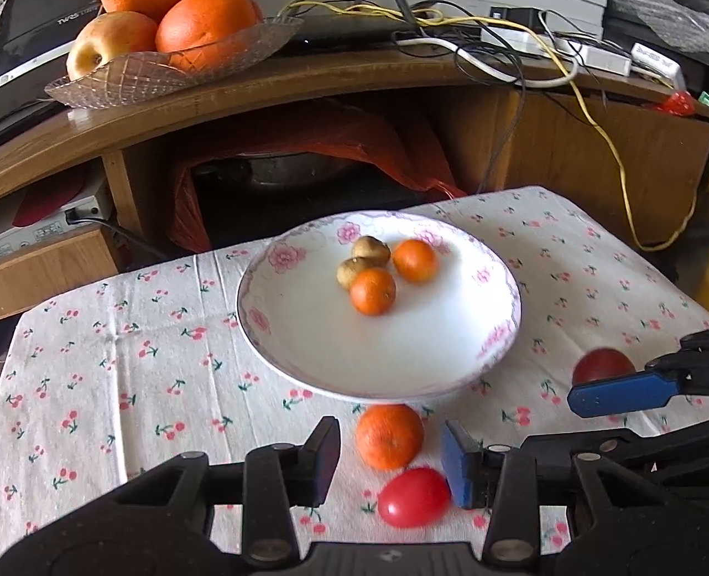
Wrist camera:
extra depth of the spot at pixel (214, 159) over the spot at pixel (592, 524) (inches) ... 13.6
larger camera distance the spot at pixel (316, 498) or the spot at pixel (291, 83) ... spot at pixel (291, 83)
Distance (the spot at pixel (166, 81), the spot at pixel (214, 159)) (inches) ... 5.4
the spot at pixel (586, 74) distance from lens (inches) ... 15.4
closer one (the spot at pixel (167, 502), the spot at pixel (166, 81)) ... spot at pixel (167, 502)
